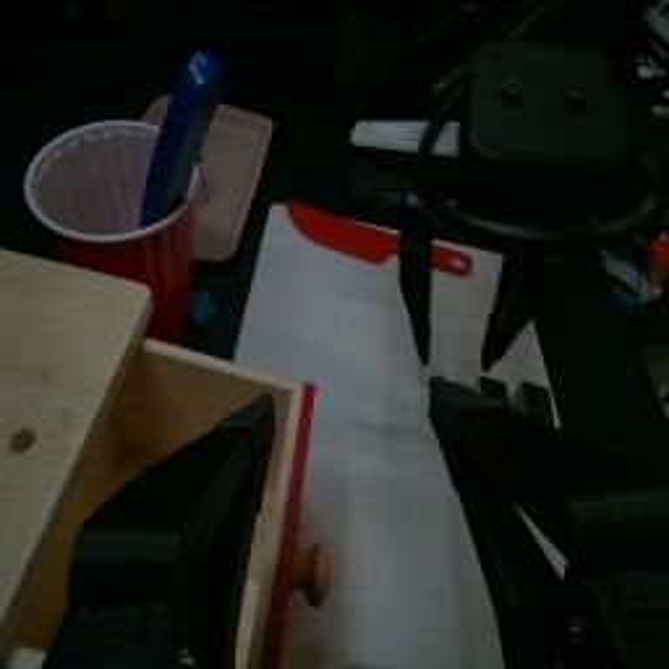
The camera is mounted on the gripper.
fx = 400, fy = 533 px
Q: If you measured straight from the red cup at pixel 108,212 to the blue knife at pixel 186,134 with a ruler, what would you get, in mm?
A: I get 128 millimeters.
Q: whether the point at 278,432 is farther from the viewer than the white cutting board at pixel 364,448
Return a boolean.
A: false
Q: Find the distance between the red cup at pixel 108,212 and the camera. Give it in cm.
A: Close to 28.8 centimeters.
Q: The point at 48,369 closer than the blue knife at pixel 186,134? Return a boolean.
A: true
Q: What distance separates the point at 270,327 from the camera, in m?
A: Somewhere near 0.334 meters.
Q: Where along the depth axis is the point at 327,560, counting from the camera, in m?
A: The camera is 0.190 meters from the point at 327,560.
